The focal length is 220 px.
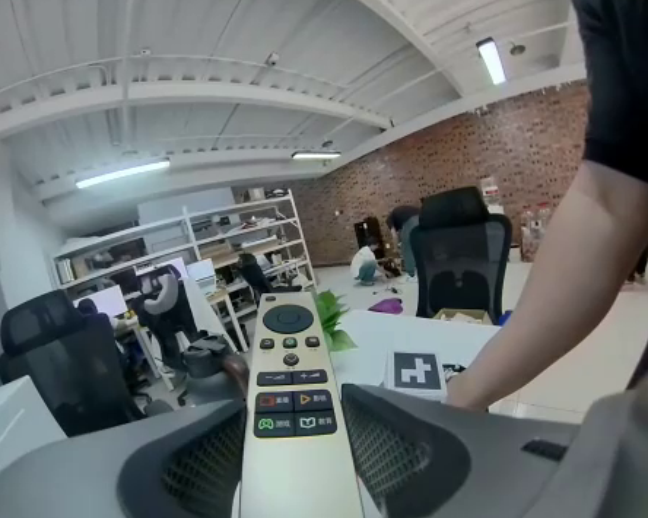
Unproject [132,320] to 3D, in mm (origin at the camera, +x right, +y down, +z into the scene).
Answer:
(-2188, 675, 1904)

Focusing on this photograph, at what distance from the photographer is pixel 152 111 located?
5.802ft

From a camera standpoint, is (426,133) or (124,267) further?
(426,133)

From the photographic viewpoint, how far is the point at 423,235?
119.0cm

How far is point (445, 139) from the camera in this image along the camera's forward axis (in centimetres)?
384.4

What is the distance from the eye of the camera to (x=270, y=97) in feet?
7.508

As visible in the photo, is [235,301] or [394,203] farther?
[394,203]

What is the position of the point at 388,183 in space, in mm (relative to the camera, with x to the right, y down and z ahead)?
(1463, -1699, 4848)

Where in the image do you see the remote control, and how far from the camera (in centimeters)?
(289,409), 9.3 centimeters

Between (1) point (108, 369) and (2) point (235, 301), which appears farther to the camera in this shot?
(2) point (235, 301)

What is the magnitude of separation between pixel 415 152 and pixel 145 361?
5.791m

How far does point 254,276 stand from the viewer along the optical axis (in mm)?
2490

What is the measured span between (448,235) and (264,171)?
4.204 metres

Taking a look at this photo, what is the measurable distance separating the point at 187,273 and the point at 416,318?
256.4cm

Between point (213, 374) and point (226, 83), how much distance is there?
8.964 ft

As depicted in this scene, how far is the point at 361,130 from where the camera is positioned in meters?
4.396

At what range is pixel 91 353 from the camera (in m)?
0.516

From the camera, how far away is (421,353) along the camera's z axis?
24.2 centimetres
